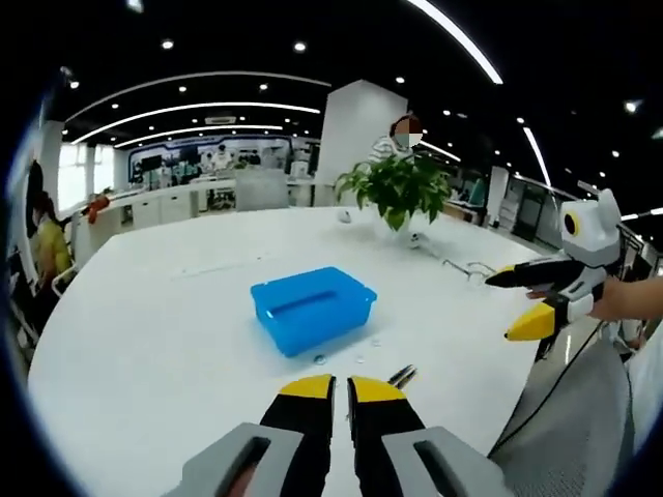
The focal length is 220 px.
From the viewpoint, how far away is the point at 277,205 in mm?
1640

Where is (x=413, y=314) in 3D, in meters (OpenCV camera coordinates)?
(0.132, 0.086, 0.389)

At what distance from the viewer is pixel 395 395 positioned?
0.268ft

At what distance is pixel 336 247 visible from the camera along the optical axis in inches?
25.49

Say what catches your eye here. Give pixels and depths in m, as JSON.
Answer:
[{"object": "container", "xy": [309, 305], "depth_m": 0.376}]

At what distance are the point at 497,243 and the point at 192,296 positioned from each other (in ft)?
4.557

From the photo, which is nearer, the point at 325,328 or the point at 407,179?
the point at 325,328

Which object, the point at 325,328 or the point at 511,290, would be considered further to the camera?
the point at 511,290

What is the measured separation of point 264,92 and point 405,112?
2.731 metres

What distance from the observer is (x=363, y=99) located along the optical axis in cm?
239.5

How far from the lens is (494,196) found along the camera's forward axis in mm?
4572

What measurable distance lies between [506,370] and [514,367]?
0.025m

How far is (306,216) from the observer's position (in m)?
0.953

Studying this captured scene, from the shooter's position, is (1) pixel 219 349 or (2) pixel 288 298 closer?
(1) pixel 219 349

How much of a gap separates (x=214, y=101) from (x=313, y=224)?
4.402 meters

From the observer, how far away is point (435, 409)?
0.688 feet

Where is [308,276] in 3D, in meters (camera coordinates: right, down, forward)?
(-0.062, 0.015, 0.381)

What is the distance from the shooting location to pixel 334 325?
30.2cm
